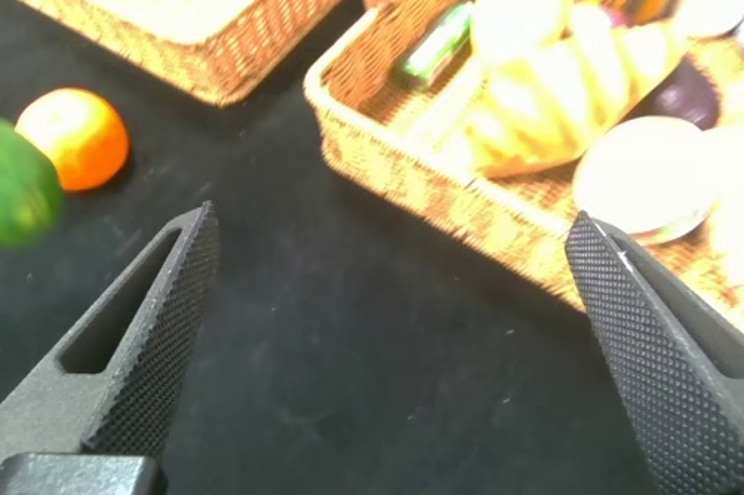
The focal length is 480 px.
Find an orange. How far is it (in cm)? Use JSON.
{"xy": [74, 137], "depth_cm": 33.9}
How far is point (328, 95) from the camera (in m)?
0.326
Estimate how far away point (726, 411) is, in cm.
7.4
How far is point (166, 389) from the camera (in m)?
0.094
